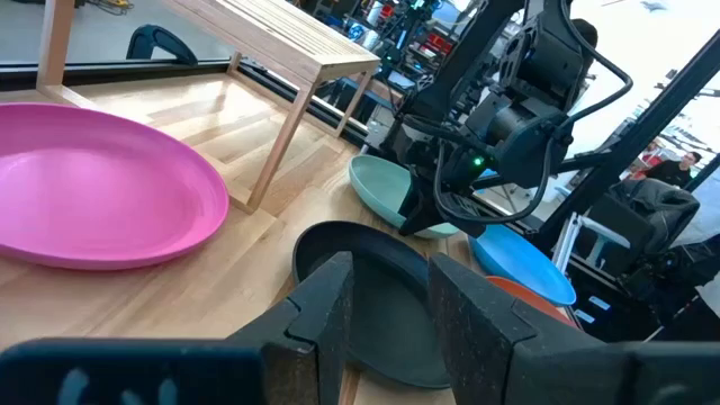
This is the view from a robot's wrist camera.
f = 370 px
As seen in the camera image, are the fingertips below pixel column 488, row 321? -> No.
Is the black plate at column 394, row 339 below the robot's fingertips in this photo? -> Yes.
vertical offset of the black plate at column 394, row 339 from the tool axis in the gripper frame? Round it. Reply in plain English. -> You'd move 0.17 m down.
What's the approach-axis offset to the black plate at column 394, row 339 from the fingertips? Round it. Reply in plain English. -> Looks like 0.17 m.
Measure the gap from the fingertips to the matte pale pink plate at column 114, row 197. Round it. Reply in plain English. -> Close to 0.29 m.
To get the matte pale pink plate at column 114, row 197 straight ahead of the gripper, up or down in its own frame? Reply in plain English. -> It's down.
